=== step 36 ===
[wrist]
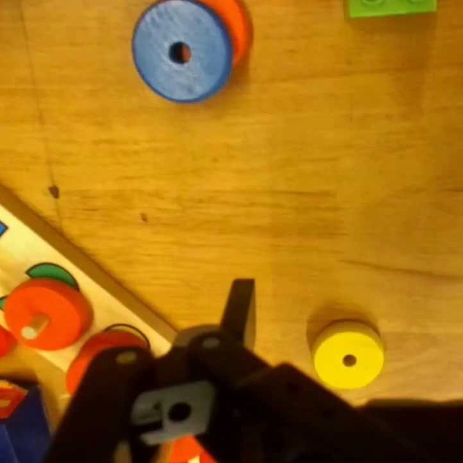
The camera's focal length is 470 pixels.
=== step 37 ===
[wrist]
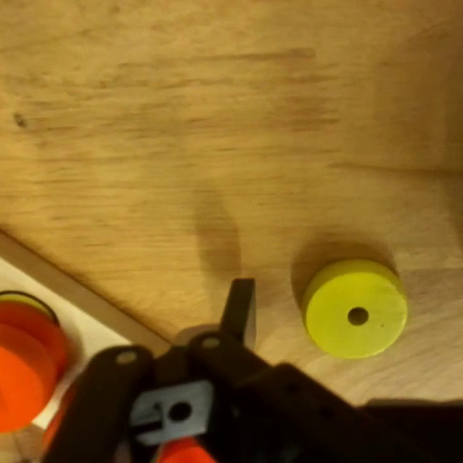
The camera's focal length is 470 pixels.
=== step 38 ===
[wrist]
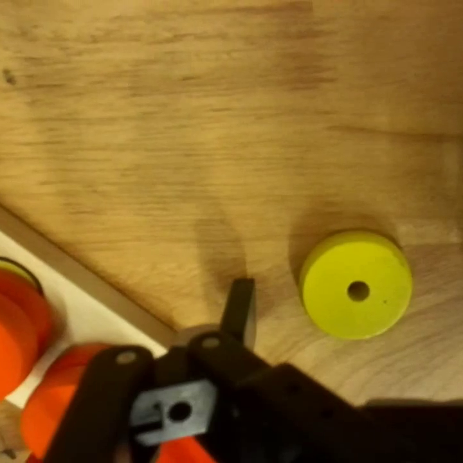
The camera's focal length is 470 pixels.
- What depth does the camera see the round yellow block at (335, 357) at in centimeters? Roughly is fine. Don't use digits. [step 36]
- twenty-four centimetres
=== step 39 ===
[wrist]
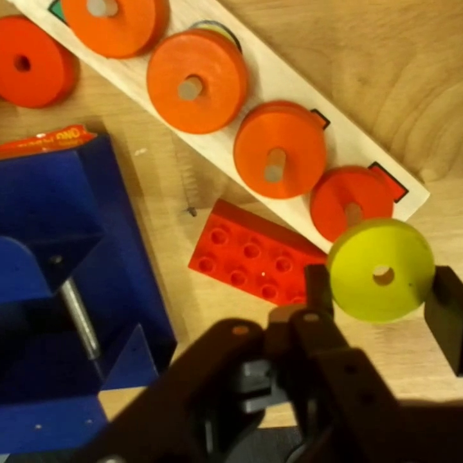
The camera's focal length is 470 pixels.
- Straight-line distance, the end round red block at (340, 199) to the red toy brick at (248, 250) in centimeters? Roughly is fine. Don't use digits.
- five centimetres
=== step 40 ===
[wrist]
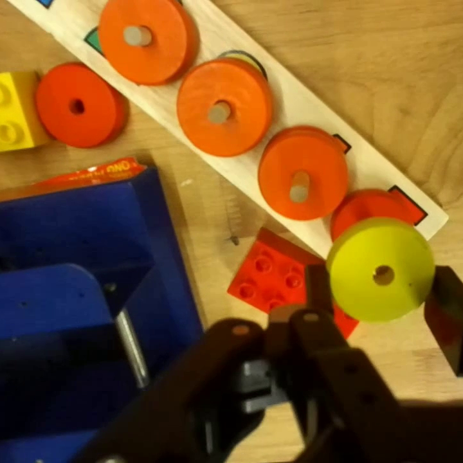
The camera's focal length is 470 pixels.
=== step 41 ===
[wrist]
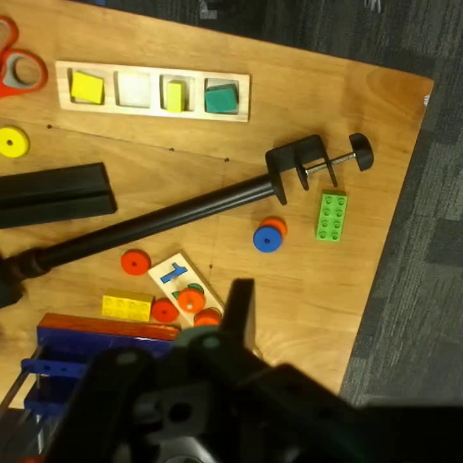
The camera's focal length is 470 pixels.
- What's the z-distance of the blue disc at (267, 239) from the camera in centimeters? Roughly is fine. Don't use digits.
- sixty-two centimetres
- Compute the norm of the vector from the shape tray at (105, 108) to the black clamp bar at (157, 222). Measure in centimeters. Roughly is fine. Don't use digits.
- fifteen centimetres
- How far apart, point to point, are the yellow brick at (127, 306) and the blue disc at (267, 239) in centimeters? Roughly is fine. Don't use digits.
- twenty-two centimetres
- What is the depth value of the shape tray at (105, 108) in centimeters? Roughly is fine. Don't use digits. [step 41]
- fifty-six centimetres
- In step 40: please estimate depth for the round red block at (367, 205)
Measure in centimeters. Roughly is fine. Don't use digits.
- twenty-one centimetres
